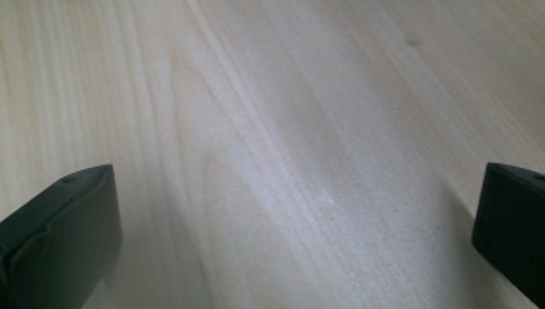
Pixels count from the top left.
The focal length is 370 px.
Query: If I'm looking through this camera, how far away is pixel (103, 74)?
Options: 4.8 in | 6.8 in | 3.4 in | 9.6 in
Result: 4.8 in
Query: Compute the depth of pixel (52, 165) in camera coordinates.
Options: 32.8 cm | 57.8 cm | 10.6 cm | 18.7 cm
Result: 10.6 cm
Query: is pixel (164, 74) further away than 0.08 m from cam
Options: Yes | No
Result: Yes
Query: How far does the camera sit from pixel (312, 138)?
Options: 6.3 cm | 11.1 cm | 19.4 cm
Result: 11.1 cm
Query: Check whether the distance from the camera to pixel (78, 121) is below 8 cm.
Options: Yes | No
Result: No
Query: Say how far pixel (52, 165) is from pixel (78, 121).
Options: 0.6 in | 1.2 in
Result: 0.6 in
